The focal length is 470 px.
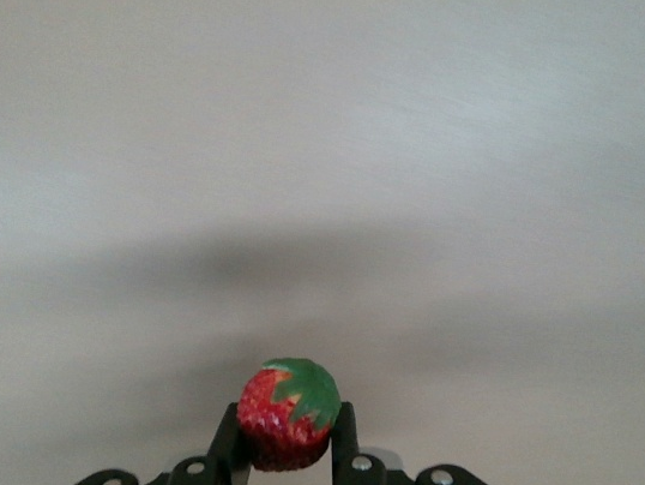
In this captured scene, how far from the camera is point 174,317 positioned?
233mm

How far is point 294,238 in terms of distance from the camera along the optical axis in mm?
224

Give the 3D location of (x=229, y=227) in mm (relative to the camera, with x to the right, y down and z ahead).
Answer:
(-45, -7, 225)

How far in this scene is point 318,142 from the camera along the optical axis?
0.22 meters

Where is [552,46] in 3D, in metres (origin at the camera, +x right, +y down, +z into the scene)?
(0.102, -0.087, 0.207)

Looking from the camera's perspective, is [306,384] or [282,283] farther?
[282,283]

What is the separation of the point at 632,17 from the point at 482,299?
139 mm

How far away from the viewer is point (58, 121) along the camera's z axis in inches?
8.83

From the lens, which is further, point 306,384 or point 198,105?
point 198,105

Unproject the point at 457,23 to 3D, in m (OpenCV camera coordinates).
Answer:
(0.060, -0.097, 0.208)

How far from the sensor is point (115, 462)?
242mm

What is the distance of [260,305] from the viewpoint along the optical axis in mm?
229

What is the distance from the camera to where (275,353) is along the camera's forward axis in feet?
0.76

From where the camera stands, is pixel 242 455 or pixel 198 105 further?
pixel 198 105

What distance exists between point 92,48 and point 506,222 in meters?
0.21

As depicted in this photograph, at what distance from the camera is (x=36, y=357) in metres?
0.24

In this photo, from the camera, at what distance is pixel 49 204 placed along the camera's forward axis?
0.23m

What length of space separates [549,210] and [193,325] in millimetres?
181

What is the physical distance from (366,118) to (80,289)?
0.17 metres

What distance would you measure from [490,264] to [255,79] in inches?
5.51

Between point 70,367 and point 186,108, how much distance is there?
14.8 cm
